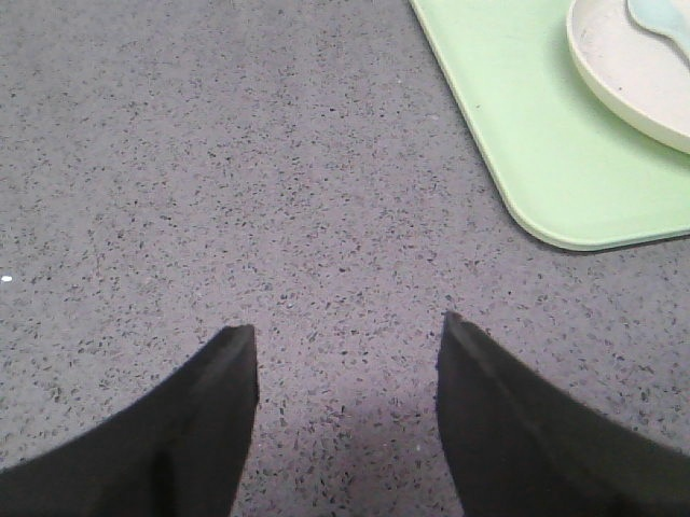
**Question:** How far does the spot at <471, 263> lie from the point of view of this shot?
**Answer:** 26.6 centimeters

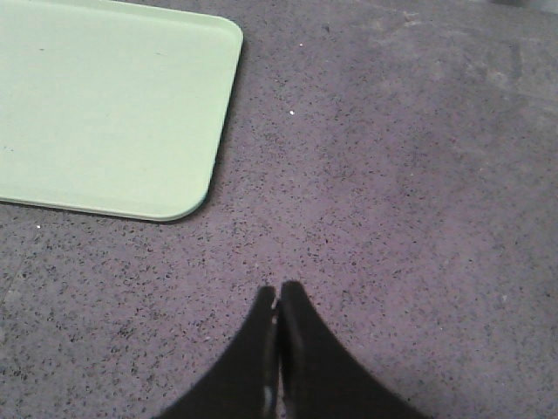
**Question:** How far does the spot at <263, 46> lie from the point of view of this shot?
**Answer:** 46.5 centimeters

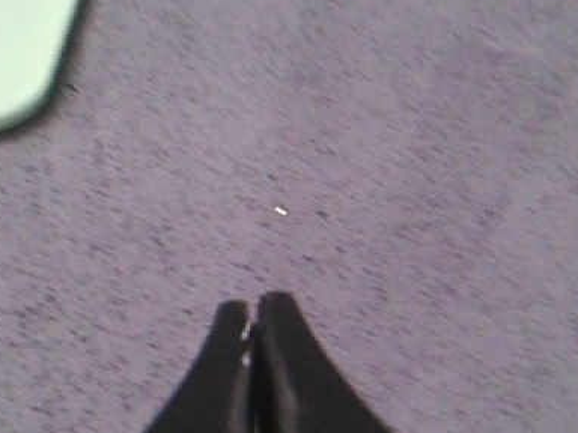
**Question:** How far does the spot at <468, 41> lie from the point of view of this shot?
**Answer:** 39.2 centimeters

